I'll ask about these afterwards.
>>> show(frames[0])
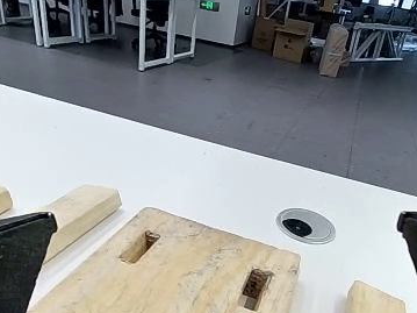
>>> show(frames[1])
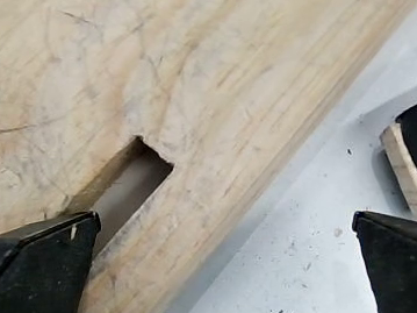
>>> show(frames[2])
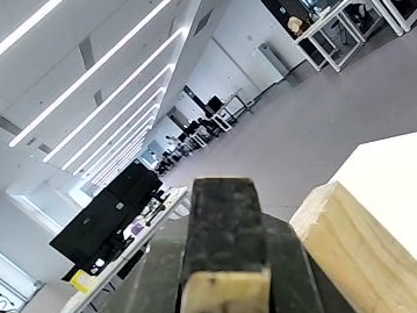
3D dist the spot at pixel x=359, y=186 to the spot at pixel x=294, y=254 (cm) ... 61.8
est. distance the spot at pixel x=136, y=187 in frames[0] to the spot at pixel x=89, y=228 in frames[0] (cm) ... 8.7
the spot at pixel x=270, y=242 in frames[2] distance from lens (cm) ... 7.6
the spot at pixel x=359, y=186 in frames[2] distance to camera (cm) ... 63.2
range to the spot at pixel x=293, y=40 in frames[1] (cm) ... 11.2
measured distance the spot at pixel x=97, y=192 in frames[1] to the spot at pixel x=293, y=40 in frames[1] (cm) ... 7.4
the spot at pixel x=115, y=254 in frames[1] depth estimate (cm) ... 9.6
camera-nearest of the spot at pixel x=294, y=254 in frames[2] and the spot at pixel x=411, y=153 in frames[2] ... spot at pixel x=294, y=254 in frames[2]
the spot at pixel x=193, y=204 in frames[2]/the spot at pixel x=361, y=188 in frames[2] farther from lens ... spot at pixel x=361, y=188 in frames[2]
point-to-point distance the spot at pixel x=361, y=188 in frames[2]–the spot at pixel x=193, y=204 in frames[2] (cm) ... 61.1
